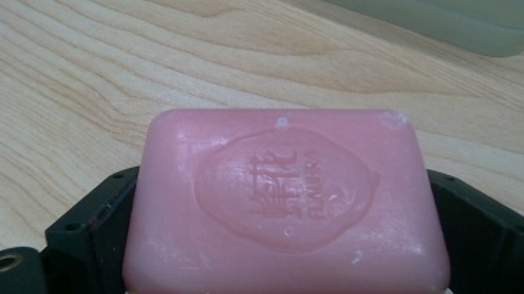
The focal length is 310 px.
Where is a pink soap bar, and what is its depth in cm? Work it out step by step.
Position in the image: (284, 218)
Endpoints: (134, 207), (436, 210)
Size in pixels = sqrt((436 - 134)^2 + (210 - 207)^2) = 302 px
Real size ≈ 7.0 cm
Distance from the camera = focal length * real size / size in pixels = 310 * 7.0 / 302 = 7.2 cm
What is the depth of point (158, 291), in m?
0.065
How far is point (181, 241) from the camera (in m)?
0.067
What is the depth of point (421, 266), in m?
0.065
